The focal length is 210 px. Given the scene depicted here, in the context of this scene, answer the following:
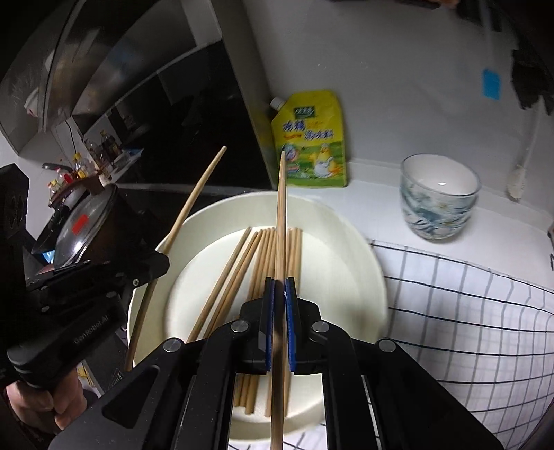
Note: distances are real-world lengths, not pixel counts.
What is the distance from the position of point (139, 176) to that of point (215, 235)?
2.030ft

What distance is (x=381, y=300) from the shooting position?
0.521ft

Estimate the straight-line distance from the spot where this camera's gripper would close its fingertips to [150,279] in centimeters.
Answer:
9.8

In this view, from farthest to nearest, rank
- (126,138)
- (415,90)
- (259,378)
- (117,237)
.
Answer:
(126,138) → (117,237) → (415,90) → (259,378)

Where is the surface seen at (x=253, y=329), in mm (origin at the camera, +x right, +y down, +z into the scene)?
(-10, 37, 80)

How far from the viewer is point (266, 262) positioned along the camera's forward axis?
27.2 centimetres

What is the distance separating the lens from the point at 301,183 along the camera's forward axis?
15.32 inches

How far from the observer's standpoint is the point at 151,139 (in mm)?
412

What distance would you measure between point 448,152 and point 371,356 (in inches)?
14.02

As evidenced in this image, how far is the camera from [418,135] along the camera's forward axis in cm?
25.8

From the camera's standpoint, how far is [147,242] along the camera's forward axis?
33.1cm

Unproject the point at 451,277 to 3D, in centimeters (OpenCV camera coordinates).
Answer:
(22.4, 5.4, 20.4)

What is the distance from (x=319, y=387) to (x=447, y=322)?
0.175m

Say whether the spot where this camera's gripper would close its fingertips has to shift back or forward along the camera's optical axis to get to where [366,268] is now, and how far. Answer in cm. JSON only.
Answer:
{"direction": "forward", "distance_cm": 6.8}

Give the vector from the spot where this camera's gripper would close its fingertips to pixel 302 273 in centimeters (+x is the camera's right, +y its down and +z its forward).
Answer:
(2.9, 0.9, 12.6)

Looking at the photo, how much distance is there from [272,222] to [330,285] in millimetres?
122

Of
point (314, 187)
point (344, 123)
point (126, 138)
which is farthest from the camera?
point (126, 138)

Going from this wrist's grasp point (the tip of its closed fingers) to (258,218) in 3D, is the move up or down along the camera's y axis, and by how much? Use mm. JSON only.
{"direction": "up", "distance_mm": 61}

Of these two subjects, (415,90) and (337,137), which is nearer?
(415,90)

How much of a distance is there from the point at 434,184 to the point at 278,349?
30.2cm

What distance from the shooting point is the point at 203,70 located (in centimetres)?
23.1

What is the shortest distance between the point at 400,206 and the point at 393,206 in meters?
0.011

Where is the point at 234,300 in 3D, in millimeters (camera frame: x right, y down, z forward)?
(-54, 80, 253)

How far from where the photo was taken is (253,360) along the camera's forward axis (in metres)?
0.065

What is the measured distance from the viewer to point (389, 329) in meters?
0.206

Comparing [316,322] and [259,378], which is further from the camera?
[259,378]

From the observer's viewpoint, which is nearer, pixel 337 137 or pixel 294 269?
pixel 294 269
